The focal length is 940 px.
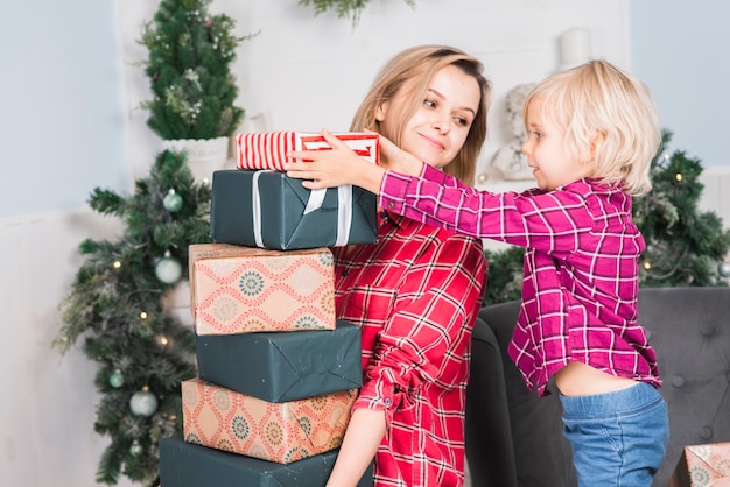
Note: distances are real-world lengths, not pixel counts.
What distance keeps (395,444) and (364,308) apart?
246 mm

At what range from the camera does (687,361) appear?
2.35m

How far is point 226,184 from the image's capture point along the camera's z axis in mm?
1572

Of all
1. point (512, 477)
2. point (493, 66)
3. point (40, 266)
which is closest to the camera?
point (512, 477)

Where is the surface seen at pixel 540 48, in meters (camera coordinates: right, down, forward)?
(0.59, -0.66, 3.16)

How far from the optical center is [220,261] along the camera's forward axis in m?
1.43

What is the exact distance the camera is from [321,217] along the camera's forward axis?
1.47 metres

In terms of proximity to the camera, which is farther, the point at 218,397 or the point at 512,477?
the point at 512,477

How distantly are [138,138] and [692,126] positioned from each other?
74.4 inches

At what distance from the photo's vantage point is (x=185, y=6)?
282 cm

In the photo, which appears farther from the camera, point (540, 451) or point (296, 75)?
point (296, 75)

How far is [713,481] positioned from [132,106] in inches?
88.5

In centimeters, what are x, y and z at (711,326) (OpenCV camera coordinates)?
(87, 21, 235)

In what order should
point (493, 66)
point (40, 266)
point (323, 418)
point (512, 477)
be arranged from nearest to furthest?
point (323, 418)
point (512, 477)
point (40, 266)
point (493, 66)

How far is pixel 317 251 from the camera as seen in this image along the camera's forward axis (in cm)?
148

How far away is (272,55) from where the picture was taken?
3.19 meters

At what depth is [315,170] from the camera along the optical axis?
1.44 metres

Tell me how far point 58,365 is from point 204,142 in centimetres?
80

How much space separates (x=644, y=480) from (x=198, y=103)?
178 centimetres

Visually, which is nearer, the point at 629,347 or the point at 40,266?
the point at 629,347

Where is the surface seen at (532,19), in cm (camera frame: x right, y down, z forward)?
(56, -75, 316)

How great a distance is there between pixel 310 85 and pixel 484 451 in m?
1.51

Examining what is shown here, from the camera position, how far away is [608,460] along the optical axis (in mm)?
1644
